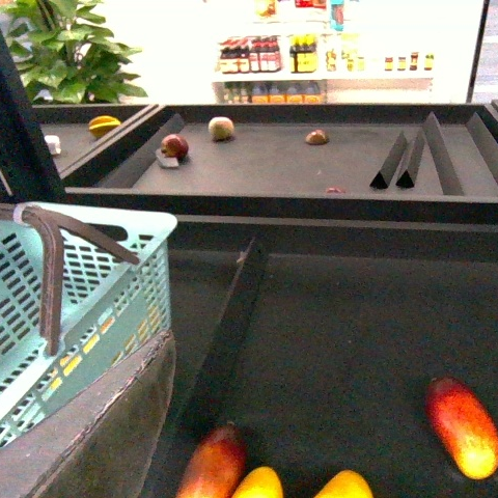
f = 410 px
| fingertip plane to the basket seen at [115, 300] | 310 millimetres. |
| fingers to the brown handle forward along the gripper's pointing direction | 246 millimetres. |
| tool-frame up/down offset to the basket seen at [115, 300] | 216 millimetres down. |
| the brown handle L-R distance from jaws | 238 millimetres left. |
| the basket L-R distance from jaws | 235 millimetres left. |
